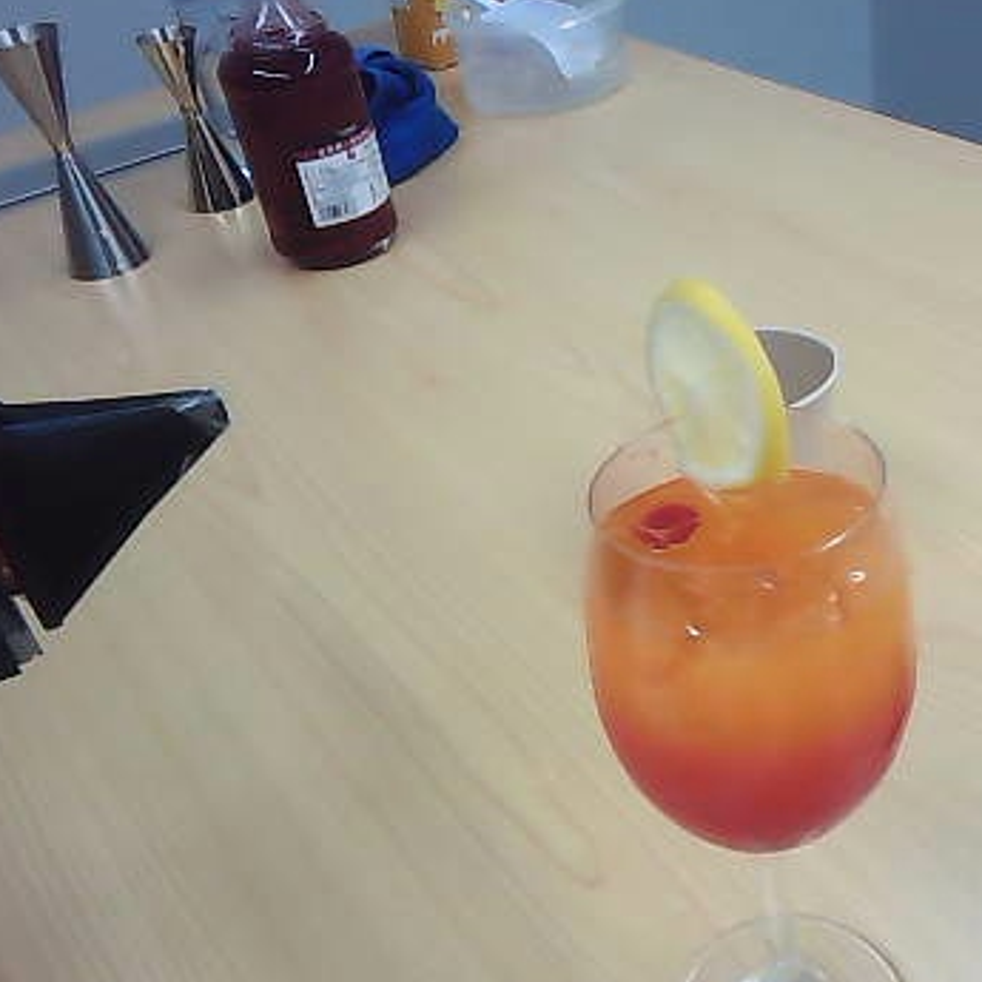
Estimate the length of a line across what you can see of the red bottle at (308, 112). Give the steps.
Real size ~ 8.6 cm
Edge pixels: (239, 134), (366, 94)
Size in pixels = sqrt((366 - 239)**2 + (134 - 94)**2) = 133 px
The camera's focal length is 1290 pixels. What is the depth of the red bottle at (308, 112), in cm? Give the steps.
Distance from the camera = focal length * real size / size in pixels = 1290 * 8.6 / 133 = 83.4 cm
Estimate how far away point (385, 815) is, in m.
0.492
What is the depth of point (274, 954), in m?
0.447
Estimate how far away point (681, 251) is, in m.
0.853
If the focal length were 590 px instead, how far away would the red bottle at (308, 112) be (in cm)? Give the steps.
Distance from the camera = focal length * real size / size in pixels = 590 * 8.6 / 133 = 38.2 cm
